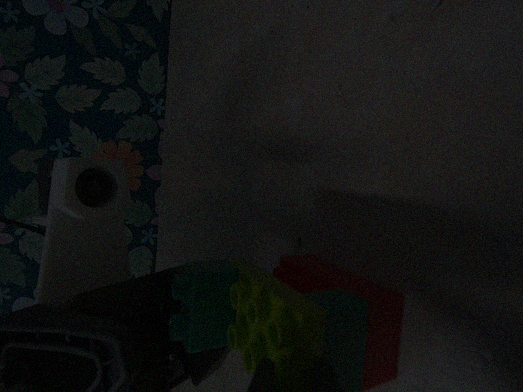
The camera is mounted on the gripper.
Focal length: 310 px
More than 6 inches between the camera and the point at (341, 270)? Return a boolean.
false
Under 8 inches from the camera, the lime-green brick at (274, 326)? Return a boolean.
true
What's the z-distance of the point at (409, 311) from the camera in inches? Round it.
Maybe 4 inches.
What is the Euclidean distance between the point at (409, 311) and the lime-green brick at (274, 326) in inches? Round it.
roughly 2 inches
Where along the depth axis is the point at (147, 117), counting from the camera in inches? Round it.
Maybe 25 inches.
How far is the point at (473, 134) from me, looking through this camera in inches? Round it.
It's 3 inches away.
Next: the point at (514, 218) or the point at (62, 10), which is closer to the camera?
The point at (514, 218) is closer to the camera.
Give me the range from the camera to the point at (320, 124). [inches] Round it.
I'd estimate 6 inches.
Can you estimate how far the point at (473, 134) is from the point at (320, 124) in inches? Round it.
Approximately 3 inches.
